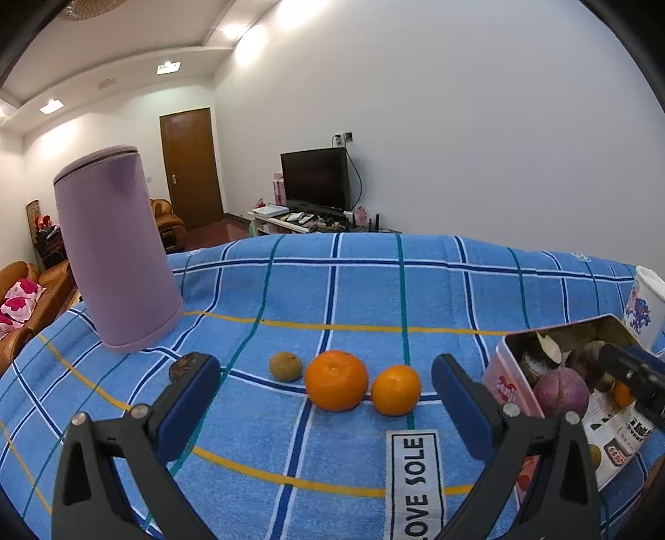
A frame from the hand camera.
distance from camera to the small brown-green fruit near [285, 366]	20 cm.
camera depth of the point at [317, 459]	14 cm.
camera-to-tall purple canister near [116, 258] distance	20 cm.
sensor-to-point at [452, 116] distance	98 cm.
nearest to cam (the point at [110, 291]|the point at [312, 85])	The point at [110, 291].
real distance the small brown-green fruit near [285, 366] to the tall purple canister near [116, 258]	21 cm.
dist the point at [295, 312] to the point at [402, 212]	139 cm.
